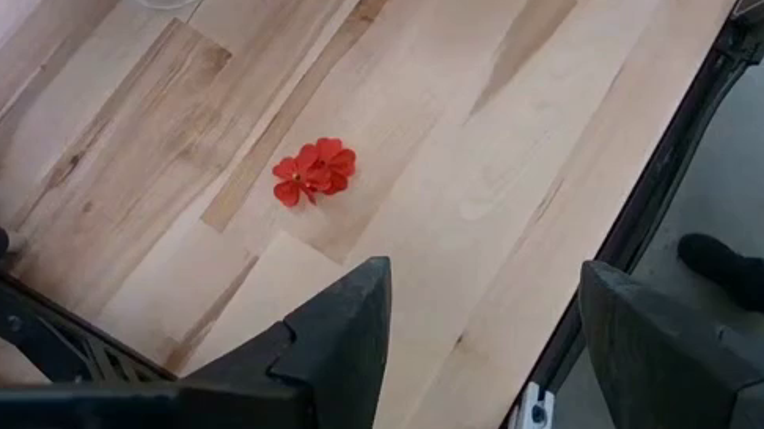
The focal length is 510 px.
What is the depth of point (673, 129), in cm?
36.6
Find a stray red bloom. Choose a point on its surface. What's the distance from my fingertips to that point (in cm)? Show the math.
Where the fingertips would meet: pixel (493, 286), depth ≈ 11.0 cm
Stray red bloom: pixel (315, 172), depth ≈ 31.4 cm
Forward = object depth - fingertip depth = 31.4 - 11.0 = 20.4 cm
Right of the fingertips ≈ -9.1 cm
Down from the fingertips ≈ -3.5 cm
Straight-line distance = √(forward² + right² + down²) = √(20.4² + (-9.1)² + (-3.5)²) = 22.6 cm
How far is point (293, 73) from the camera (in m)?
0.329
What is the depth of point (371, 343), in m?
0.093
